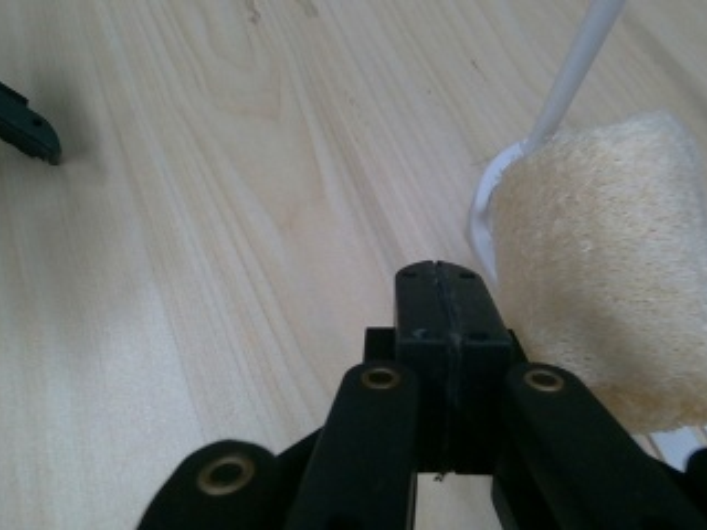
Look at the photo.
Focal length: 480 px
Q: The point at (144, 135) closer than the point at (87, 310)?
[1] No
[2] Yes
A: [1]
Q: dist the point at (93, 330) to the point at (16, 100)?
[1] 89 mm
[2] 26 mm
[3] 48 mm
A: [1]
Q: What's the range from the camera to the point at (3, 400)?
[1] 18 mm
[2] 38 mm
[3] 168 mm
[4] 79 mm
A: [3]
